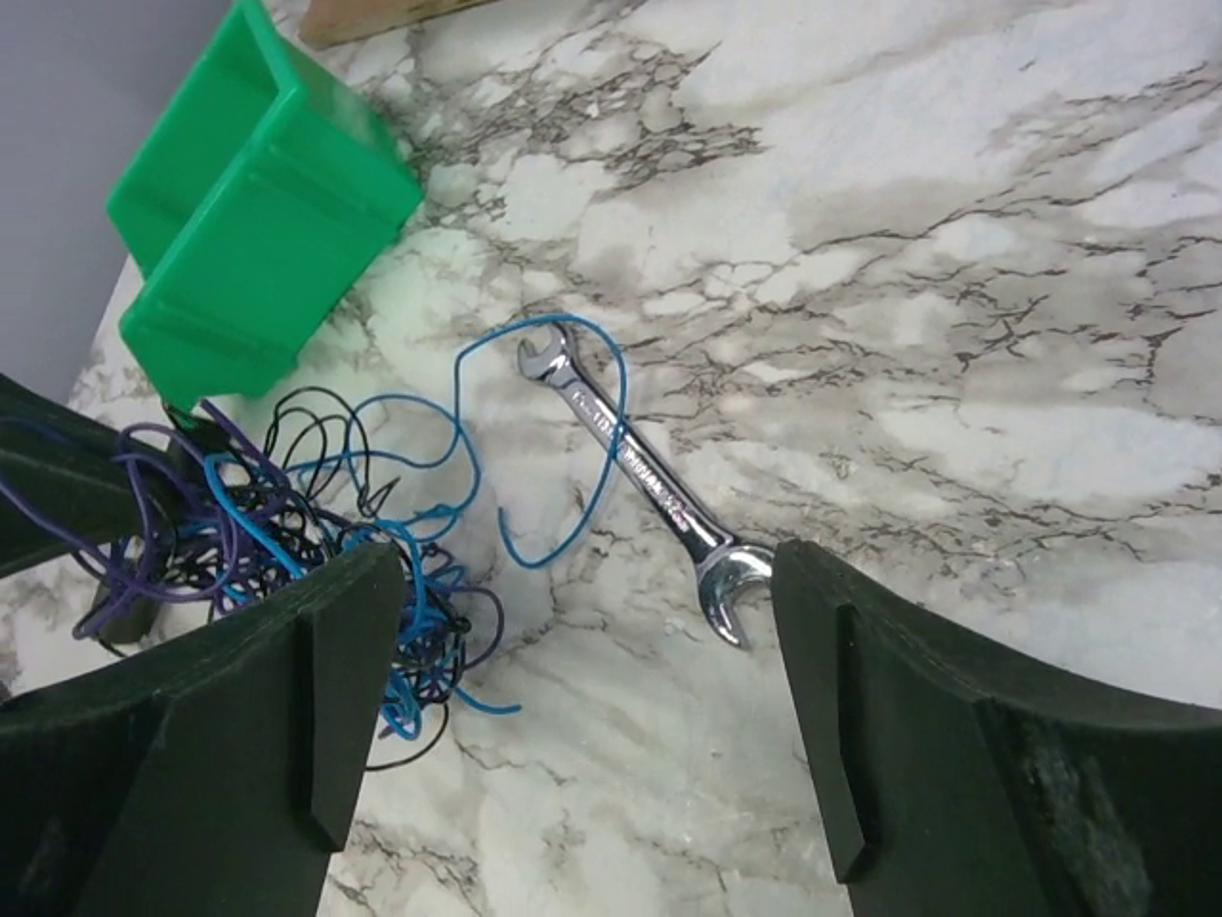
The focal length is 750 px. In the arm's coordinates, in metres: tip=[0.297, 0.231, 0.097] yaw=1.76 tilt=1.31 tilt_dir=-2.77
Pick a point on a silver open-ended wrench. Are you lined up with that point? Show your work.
Silver open-ended wrench: at (728, 562)
Where the gripper would land if lowered straight down: (757, 619)
Error right in the image: about -0.005 m
Error up in the image: about 0.015 m
Image right, in the arm's axes = (cos(yaw), sin(yaw)) = (cos(1.76), sin(1.76)) = (-0.188, 0.982)
Image up, in the arm's axes = (-sin(yaw), cos(yaw)) = (-0.982, -0.188)
Move = error right * image right + error up * image up = -0.005 * (-0.188, 0.982) + 0.015 * (-0.982, -0.188) = (-0.014, -0.008) m
New position = tip + move = (0.297, 0.231) + (-0.014, -0.008) = (0.283, 0.223) m
Length of the move = sqrt((-0.014)^2 + (-0.008)^2) = 0.016 m
Lined up (within 0.02 m)? 0.016 < 0.02, so yes
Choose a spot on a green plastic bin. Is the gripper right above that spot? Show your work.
Green plastic bin: at (270, 186)
Where the gripper would land if lowered straight down: (757, 619)
Error right in the image: about -0.173 m
Error up in the image: about 0.191 m
Image right, in the arm's axes = (cos(yaw), sin(yaw)) = (cos(1.76), sin(1.76)) = (-0.188, 0.982)
Image up, in the arm's axes = (-sin(yaw), cos(yaw)) = (-0.982, -0.188)
Move = error right * image right + error up * image up = -0.173 * (-0.188, 0.982) + 0.191 * (-0.982, -0.188) = (-0.155, -0.206) m
New position = tip + move = (0.297, 0.231) + (-0.155, -0.206) = (0.142, 0.025) m
Length of the move = sqrt((-0.155)^2 + (-0.206)^2) = 0.258 m
Lined up (within 0.02 m)? 0.258 >= 0.02, so no
